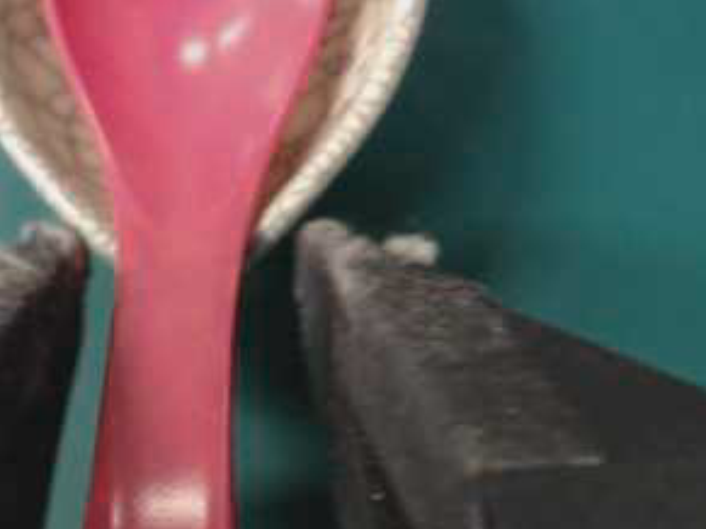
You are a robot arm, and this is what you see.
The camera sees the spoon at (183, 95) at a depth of 0.193 m.
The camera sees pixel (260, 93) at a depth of 0.193 m.
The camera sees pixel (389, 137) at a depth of 0.217 m.
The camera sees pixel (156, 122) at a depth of 0.191 m.
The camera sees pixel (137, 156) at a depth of 0.188 m.
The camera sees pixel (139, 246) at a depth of 0.180 m.
